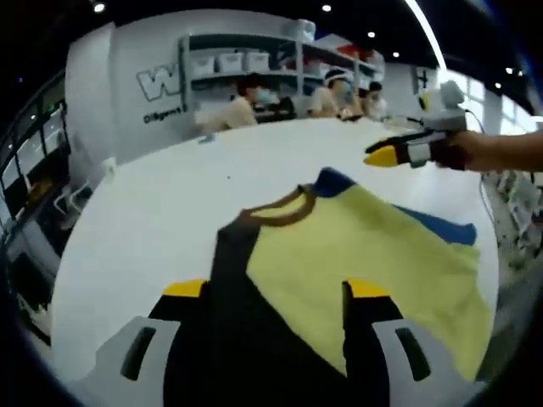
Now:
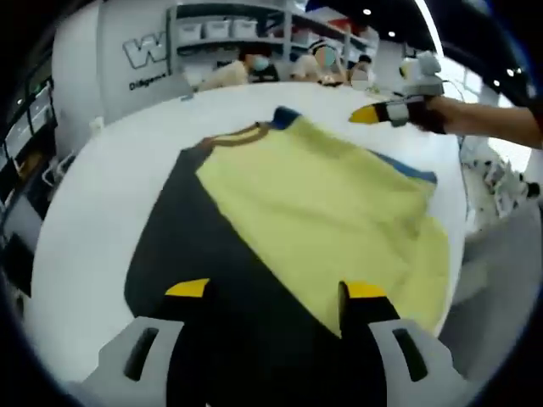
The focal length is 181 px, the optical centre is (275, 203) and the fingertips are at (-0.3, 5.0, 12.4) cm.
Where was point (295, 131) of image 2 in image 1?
[344, 200]
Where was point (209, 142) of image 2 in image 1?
[250, 216]
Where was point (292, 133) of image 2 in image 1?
[342, 203]
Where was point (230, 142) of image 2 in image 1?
[278, 221]
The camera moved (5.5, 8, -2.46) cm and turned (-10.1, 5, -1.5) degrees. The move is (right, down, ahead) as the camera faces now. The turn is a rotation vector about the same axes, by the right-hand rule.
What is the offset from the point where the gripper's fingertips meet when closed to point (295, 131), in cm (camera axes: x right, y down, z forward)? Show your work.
Same point in image 1: (344, 200)
Lens distortion: too large to triangulate
Depth by eye ≈ 30.7 cm
Right of the camera ≈ 3.6 cm
Down from the camera ≈ -13.0 cm
Offset = (right, down, depth) - fingertips = (3.6, -13.0, 30.7) - (-0.3, 5.0, 12.4) = (3.9, -18.0, 18.3) cm
Between the fingers? no
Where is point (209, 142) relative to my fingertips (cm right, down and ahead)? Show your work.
Same point in image 1: (250, 216)
Lens distortion: too large to triangulate
Depth by eye ≈ 29.1 cm
Right of the camera ≈ -11.8 cm
Down from the camera ≈ -10.8 cm
Offset = (right, down, depth) - fingertips = (-11.8, -10.8, 29.1) - (-0.3, 5.0, 12.4) = (-11.5, -15.8, 16.7) cm
Between the fingers? no
